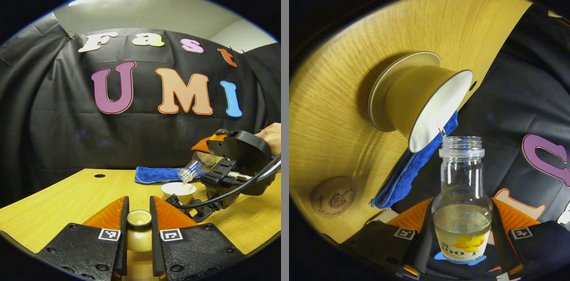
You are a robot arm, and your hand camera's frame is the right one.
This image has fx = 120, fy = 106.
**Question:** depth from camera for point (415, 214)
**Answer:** The depth of point (415, 214) is 0.092 m.

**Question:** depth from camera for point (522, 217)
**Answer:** The depth of point (522, 217) is 0.055 m.

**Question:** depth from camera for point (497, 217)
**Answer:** The depth of point (497, 217) is 0.070 m.

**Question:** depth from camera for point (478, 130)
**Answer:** The depth of point (478, 130) is 0.580 m.

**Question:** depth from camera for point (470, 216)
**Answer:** The depth of point (470, 216) is 0.077 m.

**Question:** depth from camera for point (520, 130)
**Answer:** The depth of point (520, 130) is 0.478 m.

